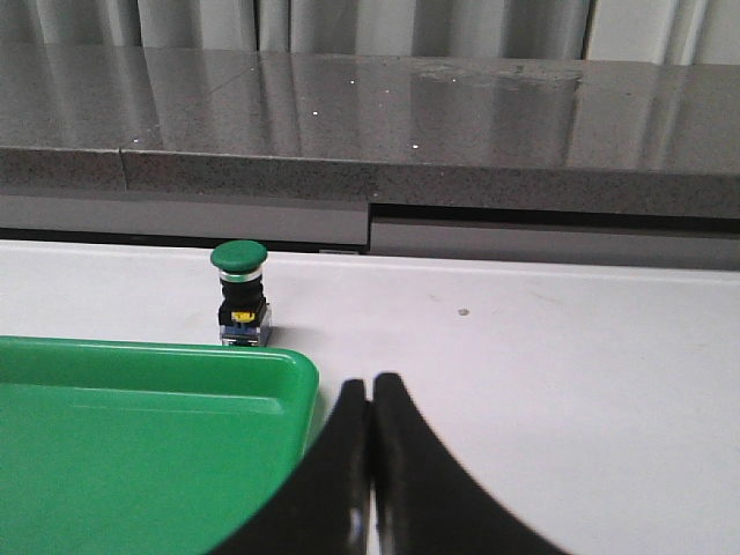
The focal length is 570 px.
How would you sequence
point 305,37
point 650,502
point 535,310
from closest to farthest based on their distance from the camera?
point 650,502 < point 535,310 < point 305,37

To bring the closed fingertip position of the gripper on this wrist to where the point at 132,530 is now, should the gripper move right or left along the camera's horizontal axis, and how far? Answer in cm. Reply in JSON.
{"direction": "left", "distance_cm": 12.0}

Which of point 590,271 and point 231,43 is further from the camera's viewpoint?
point 231,43

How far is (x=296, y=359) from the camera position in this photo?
0.369 metres

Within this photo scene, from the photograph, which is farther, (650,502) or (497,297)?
(497,297)

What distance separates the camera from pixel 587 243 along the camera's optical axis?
0.542 meters

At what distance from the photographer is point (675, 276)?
0.528 metres

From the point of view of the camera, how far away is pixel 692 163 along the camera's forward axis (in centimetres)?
50.8

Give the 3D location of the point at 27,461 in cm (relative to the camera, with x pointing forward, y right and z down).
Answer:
(32.3, -19.1, 11.1)

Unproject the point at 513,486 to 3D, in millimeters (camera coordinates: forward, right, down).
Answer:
(319, 82, 123)

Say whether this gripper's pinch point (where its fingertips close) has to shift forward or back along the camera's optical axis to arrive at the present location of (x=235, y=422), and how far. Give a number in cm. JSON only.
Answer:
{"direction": "forward", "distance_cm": 23.8}

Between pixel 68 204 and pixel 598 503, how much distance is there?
0.514 m

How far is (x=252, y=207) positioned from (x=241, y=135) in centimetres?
7.3

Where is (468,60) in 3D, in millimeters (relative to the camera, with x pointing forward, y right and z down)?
(964, 173, -343)

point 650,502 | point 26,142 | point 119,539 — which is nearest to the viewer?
point 119,539

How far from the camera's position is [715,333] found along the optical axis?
1.481 feet

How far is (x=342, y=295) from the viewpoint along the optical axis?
491mm

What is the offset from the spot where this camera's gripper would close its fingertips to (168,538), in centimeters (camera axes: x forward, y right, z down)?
(16.6, -10.1, 10.3)

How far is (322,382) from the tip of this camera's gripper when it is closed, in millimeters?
280

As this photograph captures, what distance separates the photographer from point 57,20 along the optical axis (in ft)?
3.359

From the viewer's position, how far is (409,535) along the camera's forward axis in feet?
0.208

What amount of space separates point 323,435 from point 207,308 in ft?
1.315

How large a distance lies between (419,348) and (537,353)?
8.7 cm

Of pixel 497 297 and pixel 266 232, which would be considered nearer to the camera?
pixel 497 297

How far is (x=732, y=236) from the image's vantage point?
1.740 feet

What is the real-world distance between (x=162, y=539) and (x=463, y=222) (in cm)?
36.8
